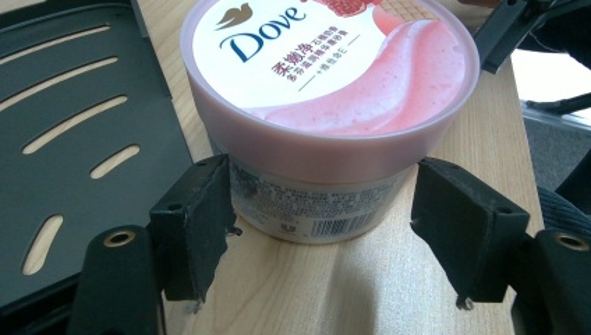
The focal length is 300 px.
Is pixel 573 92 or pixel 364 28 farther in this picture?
pixel 573 92

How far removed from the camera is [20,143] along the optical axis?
0.505 feet

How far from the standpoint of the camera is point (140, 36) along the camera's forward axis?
211mm

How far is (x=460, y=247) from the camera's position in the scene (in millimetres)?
75

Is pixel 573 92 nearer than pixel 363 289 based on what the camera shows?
No

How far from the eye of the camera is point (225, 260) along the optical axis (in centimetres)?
12.6

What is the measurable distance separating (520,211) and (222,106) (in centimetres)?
7.5

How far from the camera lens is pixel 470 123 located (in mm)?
180

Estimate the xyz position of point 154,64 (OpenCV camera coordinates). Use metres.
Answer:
(-0.091, -0.066, 0.194)

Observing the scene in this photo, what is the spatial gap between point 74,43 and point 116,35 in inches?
1.04

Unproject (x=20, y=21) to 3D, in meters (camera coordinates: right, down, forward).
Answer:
(-0.189, -0.100, 0.207)

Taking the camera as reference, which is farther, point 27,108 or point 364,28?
point 27,108

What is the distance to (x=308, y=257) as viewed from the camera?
12.9cm

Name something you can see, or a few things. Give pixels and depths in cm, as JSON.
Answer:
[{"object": "jar", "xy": [328, 105], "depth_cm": 7.3}]

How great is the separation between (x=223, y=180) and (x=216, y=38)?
0.05 metres

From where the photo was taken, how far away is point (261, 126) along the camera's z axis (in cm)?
7.7

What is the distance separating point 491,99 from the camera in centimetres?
19.3

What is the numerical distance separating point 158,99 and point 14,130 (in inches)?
2.87
